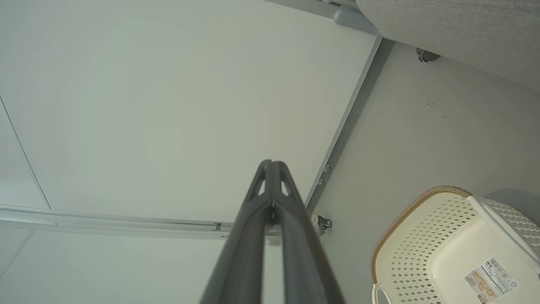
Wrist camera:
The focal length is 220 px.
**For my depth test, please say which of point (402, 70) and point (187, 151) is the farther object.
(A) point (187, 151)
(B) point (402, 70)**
A

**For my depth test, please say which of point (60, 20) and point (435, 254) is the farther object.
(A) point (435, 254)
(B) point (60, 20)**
B

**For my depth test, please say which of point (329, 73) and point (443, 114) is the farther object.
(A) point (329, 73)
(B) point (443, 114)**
A

